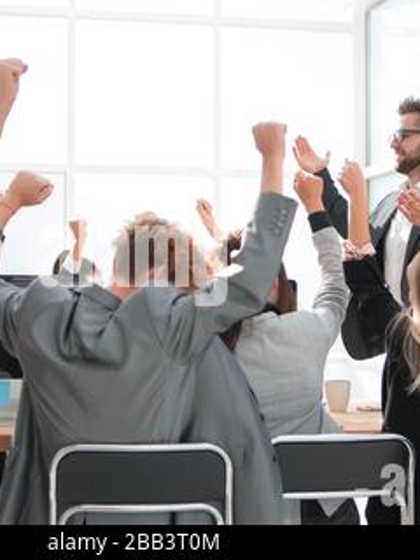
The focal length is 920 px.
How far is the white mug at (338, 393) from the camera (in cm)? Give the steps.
Opposite edges: (338, 379), (337, 412)
Real size ≈ 10.6 cm
Apparent size = sqrt((338 - 337)^2 + (412 - 379)^2) = 33 px
Depth = focal length * real size / apparent size = 920 * 10.6 / 33 = 295.5 cm
